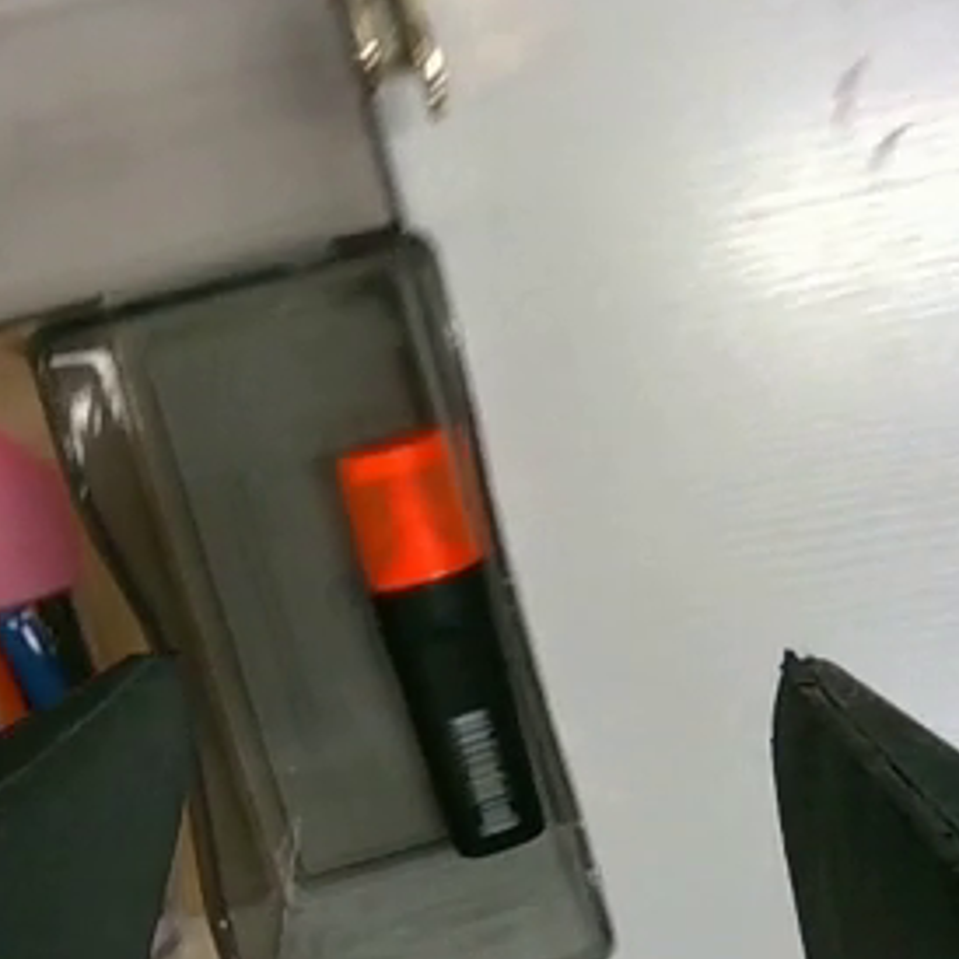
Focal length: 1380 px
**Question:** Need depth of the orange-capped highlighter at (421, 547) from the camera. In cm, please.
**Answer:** 31.9 centimeters

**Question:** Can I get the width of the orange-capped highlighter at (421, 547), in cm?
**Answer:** 2.5 centimeters

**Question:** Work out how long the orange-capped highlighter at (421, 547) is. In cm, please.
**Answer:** 10.4 centimeters

